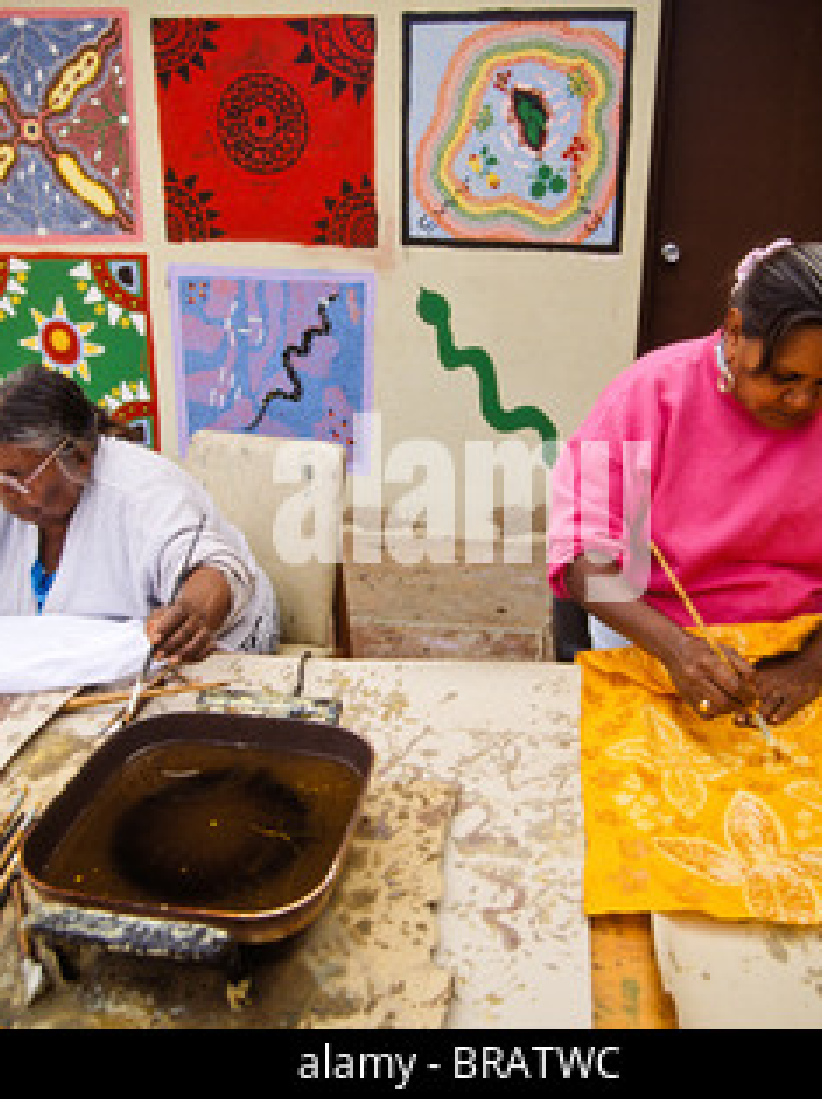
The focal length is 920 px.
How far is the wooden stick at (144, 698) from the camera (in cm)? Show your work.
Edge pixels: (58, 709), (229, 683)
Real span ≈ 30.9 cm
Span in the image = √((229 − 58)² + (709 − 683)²) = 173 px
Depth = focal length × real span ÷ span in the image = 920 × 30.9 ÷ 173 = 164.3 cm
